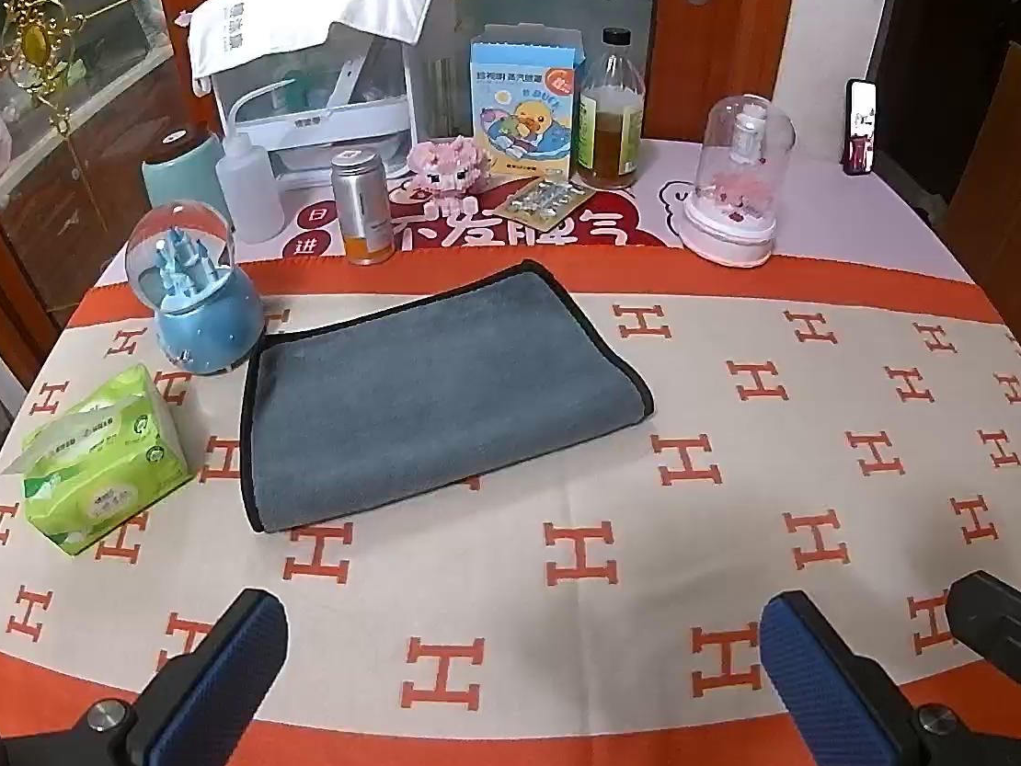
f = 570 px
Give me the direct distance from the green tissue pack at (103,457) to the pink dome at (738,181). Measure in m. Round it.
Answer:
0.61 m
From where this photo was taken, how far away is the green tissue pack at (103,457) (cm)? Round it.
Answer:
Around 33 cm.
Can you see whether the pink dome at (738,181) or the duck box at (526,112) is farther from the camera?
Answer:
The duck box sits farther back.
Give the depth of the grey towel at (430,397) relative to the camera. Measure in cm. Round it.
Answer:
Roughly 42 cm from the viewpoint.
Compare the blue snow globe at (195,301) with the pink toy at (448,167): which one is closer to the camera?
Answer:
The blue snow globe sits closer.
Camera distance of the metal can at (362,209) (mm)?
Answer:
I'd say 499 mm.
